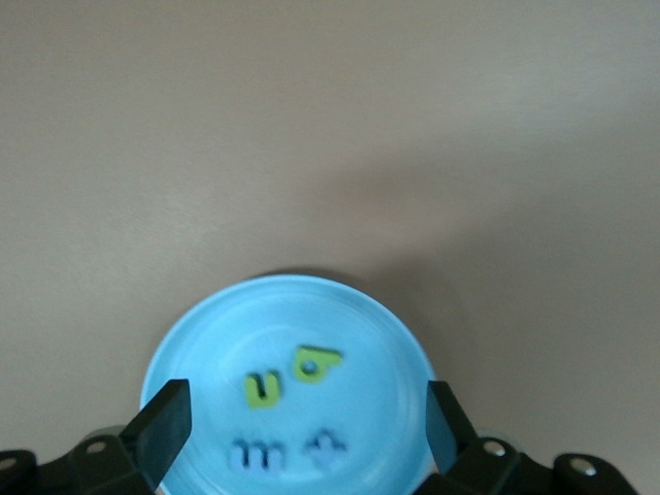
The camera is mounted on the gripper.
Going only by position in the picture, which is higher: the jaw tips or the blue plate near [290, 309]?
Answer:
the blue plate near [290, 309]
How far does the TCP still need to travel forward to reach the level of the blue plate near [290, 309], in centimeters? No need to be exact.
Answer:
approximately 12 centimeters
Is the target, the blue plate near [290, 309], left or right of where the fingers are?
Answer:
left
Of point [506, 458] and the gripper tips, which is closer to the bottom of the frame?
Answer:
point [506, 458]
